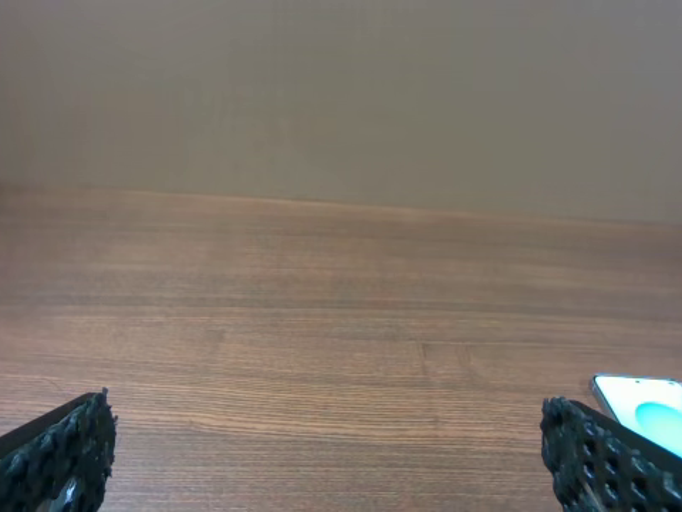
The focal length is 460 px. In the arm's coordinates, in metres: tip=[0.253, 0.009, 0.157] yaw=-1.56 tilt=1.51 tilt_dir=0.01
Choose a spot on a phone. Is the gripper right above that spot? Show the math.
Phone: pixel (672, 424)
Where the gripper would land: below the picture
Error right in the picture ~ 0.245 m
Error up in the picture ~ 0.155 m
Picture right, in the arm's axes = (cos(yaw), sin(yaw)) = (cos(-1.56), sin(-1.56)) = (0.011, -1.000)
Picture up, in the arm's axes = (-sin(yaw), cos(yaw)) = (1.000, 0.011)
Move = error right * picture right + error up * picture up = 0.245 * (0.011, -1.000) + 0.155 * (1.000, 0.011) = (0.158, -0.243) m
New position = tip + move = (0.253, 0.009) + (0.158, -0.243) = (0.411, -0.234) m
Length of the move = sqrt(0.158**2 + (-0.243)**2) = 0.290 m
Lined up (within 0.02 m)? 0.290 >= 0.02, so no
